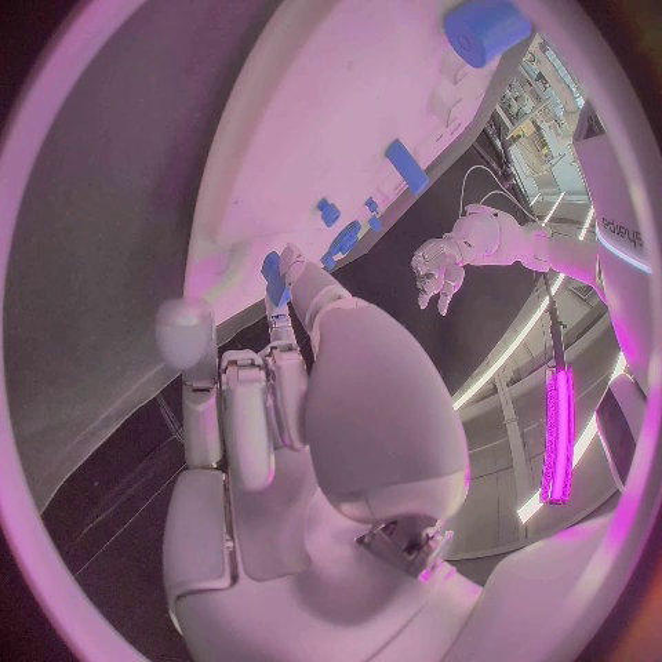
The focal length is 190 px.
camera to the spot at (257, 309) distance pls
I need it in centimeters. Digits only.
27
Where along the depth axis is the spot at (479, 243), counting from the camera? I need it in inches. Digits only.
11
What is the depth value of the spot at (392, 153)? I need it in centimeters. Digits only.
11
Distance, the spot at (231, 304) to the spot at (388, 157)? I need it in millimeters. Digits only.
175
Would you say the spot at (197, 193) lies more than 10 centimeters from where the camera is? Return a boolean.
false
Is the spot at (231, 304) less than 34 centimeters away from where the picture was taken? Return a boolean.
true
